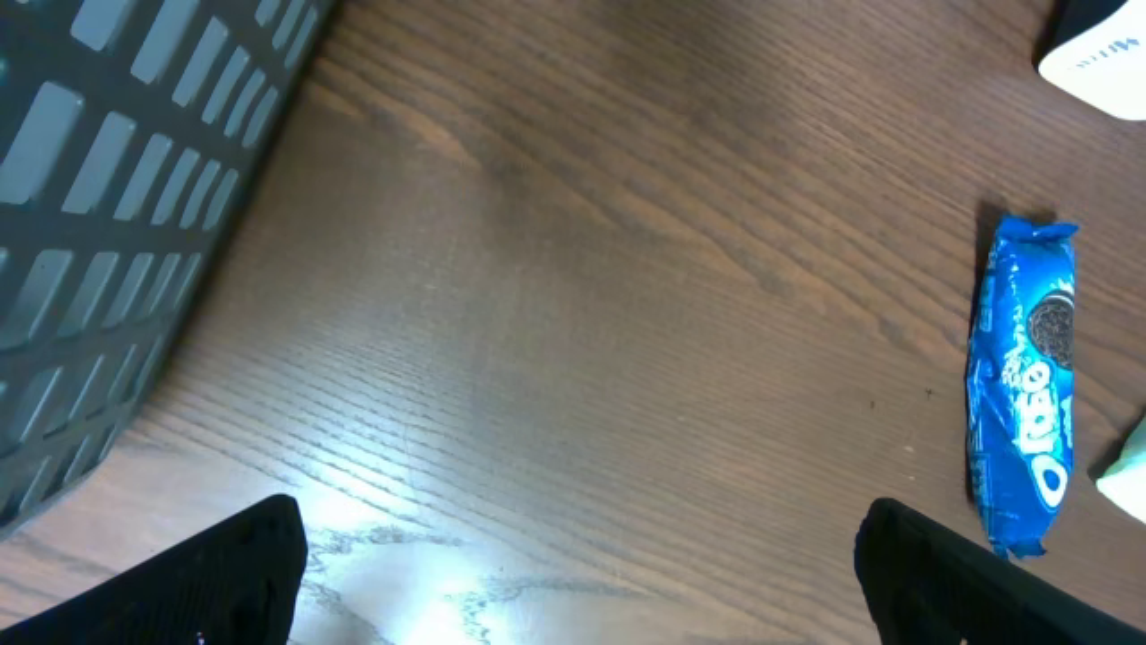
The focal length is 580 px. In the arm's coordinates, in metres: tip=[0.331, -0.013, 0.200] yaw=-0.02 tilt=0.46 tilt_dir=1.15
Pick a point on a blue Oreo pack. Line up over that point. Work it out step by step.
Blue Oreo pack: pixel (1021, 361)
Spot straight below the gripper: (496, 377)
Error right in the picture ≈ 0.296 m
Error up in the picture ≈ 0.008 m
Picture right, in the arm's axes = (cos(yaw), sin(yaw)) = (cos(-0.02), sin(-0.02)) = (1.000, -0.020)
Picture up, in the arm's axes = (-sin(yaw), cos(yaw)) = (0.020, 1.000)
Move = error right × picture right + error up × picture up = 0.296 × (1.000, -0.020) + 0.008 × (0.020, 1.000) = (0.296, 0.002) m
New position = tip + move = (0.331, -0.013) + (0.296, 0.002) = (0.627, -0.011) m
Length of the move = √(0.296² + 0.002²) = 0.296 m
Already lined up (within 0.02 m)? 0.296 ≥ 0.02, so no
